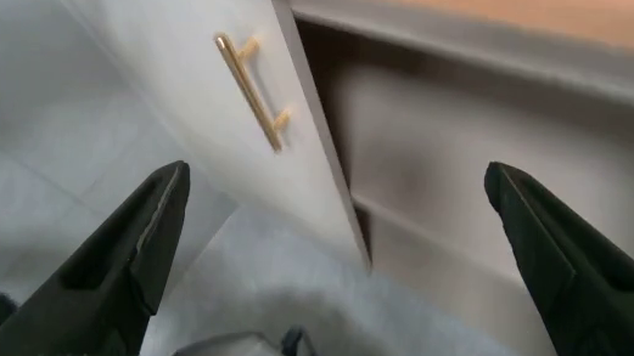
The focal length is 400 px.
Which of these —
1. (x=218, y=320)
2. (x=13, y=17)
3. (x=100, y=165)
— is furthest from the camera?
(x=218, y=320)

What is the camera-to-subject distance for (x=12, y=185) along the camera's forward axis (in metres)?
0.612

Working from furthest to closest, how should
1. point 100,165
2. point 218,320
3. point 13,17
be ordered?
point 218,320
point 100,165
point 13,17

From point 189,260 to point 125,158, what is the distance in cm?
37.7

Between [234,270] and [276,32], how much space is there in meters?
0.801

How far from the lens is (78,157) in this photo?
0.668 metres

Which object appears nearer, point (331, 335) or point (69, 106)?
point (69, 106)

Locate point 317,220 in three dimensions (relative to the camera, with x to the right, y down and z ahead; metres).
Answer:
(0.000, 0.073, 0.681)

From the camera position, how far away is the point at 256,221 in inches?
40.40

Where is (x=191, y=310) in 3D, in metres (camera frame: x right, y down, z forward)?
(-0.321, 0.341, 1.009)

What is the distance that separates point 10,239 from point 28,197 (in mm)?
81

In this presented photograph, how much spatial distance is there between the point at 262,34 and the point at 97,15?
332mm

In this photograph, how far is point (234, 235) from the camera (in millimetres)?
1036

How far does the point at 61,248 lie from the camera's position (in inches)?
28.48

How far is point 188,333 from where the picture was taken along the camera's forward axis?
0.989m

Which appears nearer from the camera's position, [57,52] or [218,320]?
[57,52]

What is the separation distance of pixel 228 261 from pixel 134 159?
384 mm

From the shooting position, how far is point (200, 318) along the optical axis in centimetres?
99.3

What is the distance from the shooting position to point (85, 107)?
2.096 feet

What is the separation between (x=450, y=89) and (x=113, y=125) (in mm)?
559

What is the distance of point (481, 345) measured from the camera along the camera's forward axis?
765 mm

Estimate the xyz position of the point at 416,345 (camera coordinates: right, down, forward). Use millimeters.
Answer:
(203, 341, 804)

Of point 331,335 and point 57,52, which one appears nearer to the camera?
point 57,52
